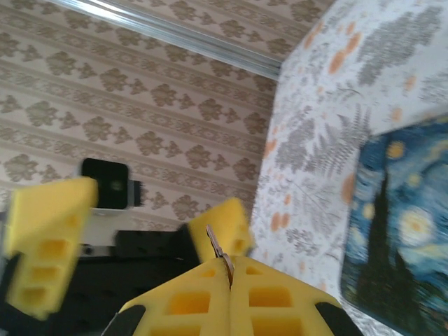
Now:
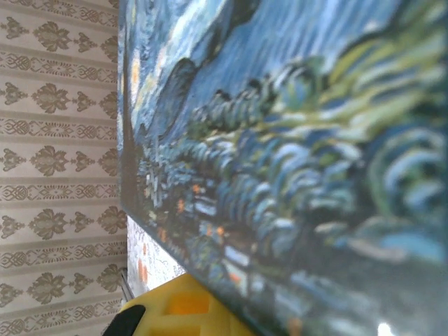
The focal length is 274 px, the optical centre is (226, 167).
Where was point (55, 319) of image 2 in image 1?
out of view
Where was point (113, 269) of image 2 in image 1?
hidden
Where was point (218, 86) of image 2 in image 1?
out of view
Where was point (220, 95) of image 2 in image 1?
out of view
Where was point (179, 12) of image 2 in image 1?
out of view
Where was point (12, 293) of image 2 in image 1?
hidden
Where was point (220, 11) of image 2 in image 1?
out of view
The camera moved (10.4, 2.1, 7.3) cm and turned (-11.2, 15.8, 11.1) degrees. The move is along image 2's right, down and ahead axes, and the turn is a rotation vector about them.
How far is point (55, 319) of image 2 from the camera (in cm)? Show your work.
Same point in image 1: out of view, so can't triangulate
Depth ≈ 60.8 cm
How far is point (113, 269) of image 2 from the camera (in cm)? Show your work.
Same point in image 1: hidden, so can't triangulate
Depth ≈ 66.4 cm
